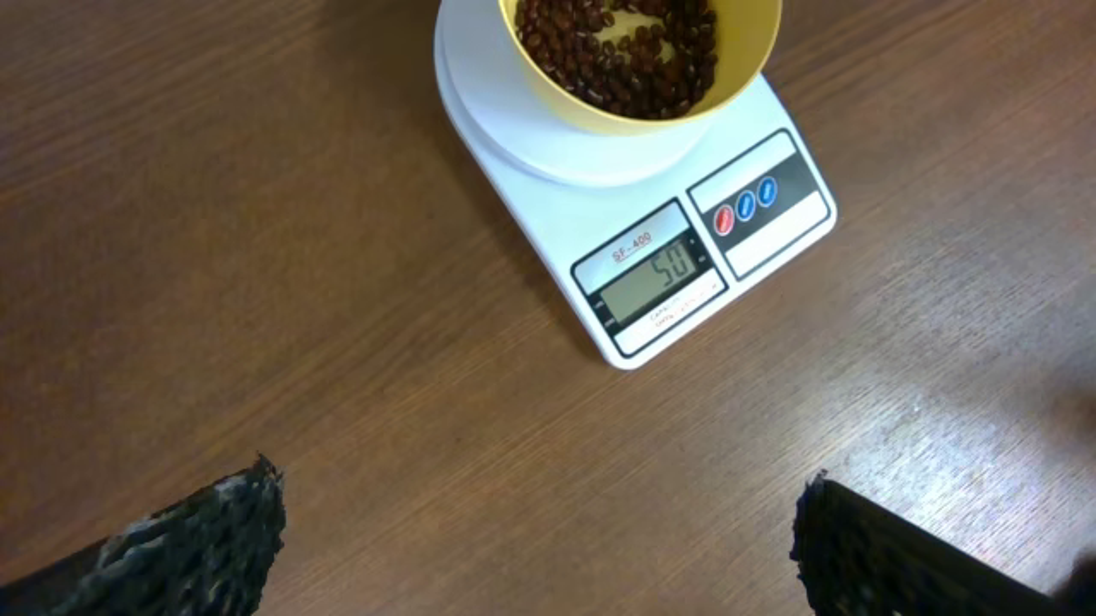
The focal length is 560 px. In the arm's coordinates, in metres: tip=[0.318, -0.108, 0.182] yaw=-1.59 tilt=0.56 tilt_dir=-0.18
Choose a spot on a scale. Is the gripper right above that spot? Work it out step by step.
Scale: pixel (668, 214)
Where the gripper would land: (507, 411)
Offset right in the image ≈ 0.079 m
Offset up in the image ≈ 0.101 m
Image right, in the arm's axes = (cos(yaw), sin(yaw)) = (cos(-1.59), sin(-1.59)) = (-0.019, -1.000)
Image up, in the arm's axes = (-sin(yaw), cos(yaw)) = (1.000, -0.019)
Move = offset right · image right + offset up · image up = 0.079 · (-0.019, -1.000) + 0.101 · (1.000, -0.019) = (0.099, -0.081) m
Target = tip + move = (0.318, -0.108) + (0.099, -0.081) = (0.417, -0.189) m
Length of the move = √(0.099² + (-0.081)²) = 0.128 m
Lined up (within 0.02 m)? 0.128 ≥ 0.02, so no
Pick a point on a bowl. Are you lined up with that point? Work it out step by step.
Bowl: pixel (747, 24)
Where the gripper would land: (507, 411)
Offset right in the image ≈ 0.098 m
Offset up in the image ≈ 0.172 m
Image right, in the arm's axes = (cos(yaw), sin(yaw)) = (cos(-1.59), sin(-1.59)) = (-0.019, -1.000)
Image up, in the arm's axes = (-sin(yaw), cos(yaw)) = (1.000, -0.019)
Move = offset right · image right + offset up · image up = 0.098 · (-0.019, -1.000) + 0.172 · (1.000, -0.019) = (0.170, -0.101) m
Target = tip + move = (0.318, -0.108) + (0.170, -0.101) = (0.488, -0.209) m
Length of the move = √(0.170² + (-0.101)²) = 0.198 m
Lined up (within 0.02 m)? 0.198 ≥ 0.02, so no
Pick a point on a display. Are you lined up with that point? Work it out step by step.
Display: pixel (660, 274)
Where the gripper would land: (507, 411)
Offset right in the image ≈ 0.076 m
Offset up in the image ≈ 0.070 m
Image right, in the arm's axes = (cos(yaw), sin(yaw)) = (cos(-1.59), sin(-1.59)) = (-0.019, -1.000)
Image up, in the arm's axes = (-sin(yaw), cos(yaw)) = (1.000, -0.019)
Move = offset right · image right + offset up · image up = 0.076 · (-0.019, -1.000) + 0.070 · (1.000, -0.019) = (0.069, -0.077) m
Target = tip + move = (0.318, -0.108) + (0.069, -0.077) = (0.387, -0.185) m
Length of the move = √(0.069² + (-0.077)²) = 0.103 m
Lined up (within 0.02 m)? 0.103 ≥ 0.02, so no
